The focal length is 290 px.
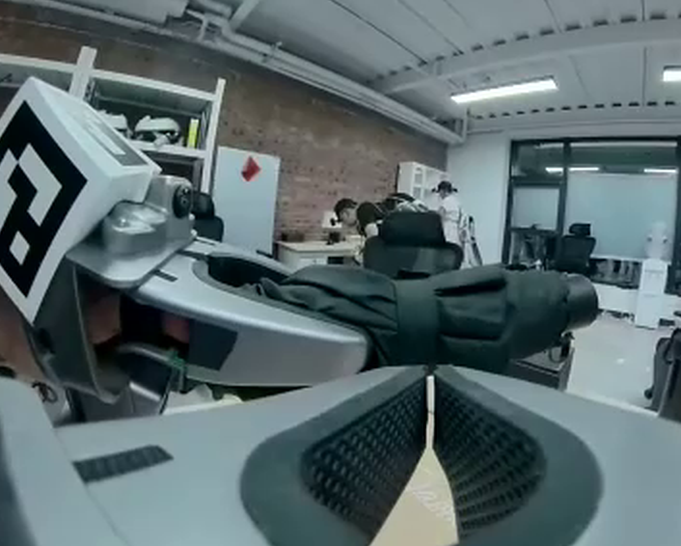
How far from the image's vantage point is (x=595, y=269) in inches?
120.53

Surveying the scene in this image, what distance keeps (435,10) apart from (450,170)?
2952 mm

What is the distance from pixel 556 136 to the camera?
316.2 centimetres

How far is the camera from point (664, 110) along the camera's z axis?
5.908ft

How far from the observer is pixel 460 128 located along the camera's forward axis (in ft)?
13.490

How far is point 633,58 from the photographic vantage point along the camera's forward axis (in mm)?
1372

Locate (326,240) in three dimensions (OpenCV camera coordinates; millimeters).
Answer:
(-175, -404, 3732)

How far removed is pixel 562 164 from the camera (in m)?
3.216

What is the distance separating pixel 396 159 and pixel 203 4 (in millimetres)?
3101

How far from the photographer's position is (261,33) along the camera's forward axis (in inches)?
103.42

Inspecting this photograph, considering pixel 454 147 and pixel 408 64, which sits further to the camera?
pixel 454 147

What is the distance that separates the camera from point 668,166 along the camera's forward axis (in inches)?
80.99

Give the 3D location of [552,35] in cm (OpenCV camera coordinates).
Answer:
(171.7, -207.0, 155.7)

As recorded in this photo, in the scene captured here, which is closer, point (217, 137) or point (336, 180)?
point (217, 137)

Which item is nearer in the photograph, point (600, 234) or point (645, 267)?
point (645, 267)

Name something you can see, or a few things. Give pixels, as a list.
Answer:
- umbrella (438, 305)

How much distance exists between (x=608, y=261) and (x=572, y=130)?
2013 mm

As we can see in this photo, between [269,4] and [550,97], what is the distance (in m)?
3.533
